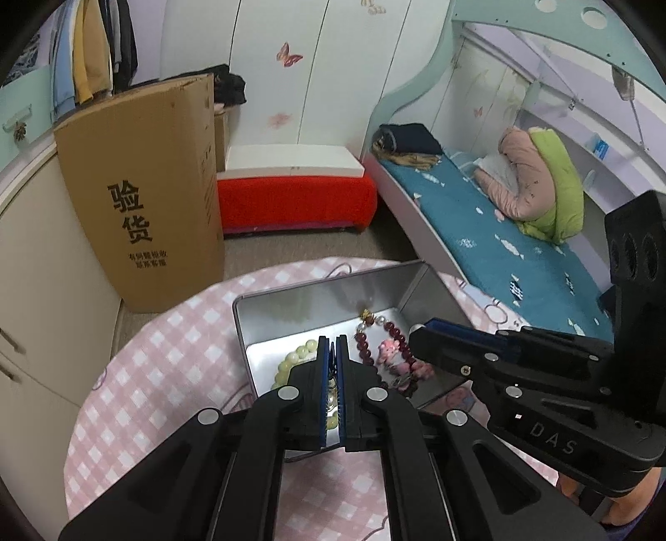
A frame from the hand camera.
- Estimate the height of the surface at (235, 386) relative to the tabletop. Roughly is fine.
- 0 inches.
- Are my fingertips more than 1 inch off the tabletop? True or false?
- True.
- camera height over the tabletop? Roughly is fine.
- 7 inches.
